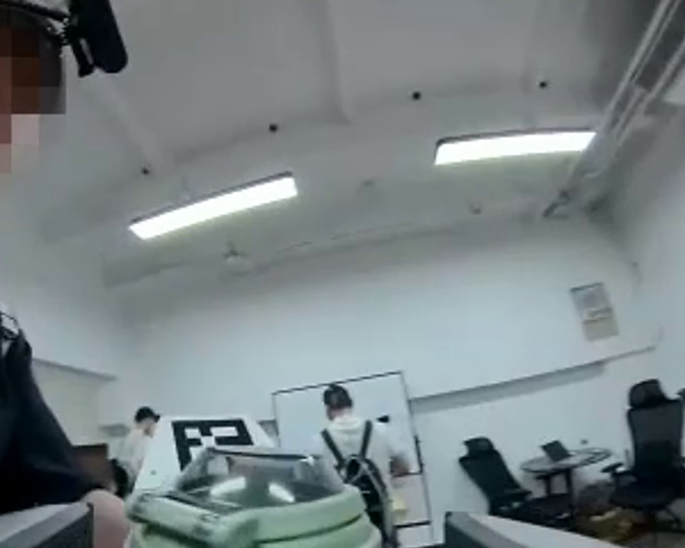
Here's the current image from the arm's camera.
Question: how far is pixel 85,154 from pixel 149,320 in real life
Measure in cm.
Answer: ~210.4 cm

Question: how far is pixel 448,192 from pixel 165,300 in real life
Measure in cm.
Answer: ~338.5 cm

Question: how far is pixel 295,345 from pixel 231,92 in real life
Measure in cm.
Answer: ~235.4 cm

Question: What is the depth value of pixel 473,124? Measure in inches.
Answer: I'd say 117.9 in.

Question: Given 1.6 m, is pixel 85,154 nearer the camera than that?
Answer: Nope

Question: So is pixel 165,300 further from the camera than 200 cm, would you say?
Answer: Yep

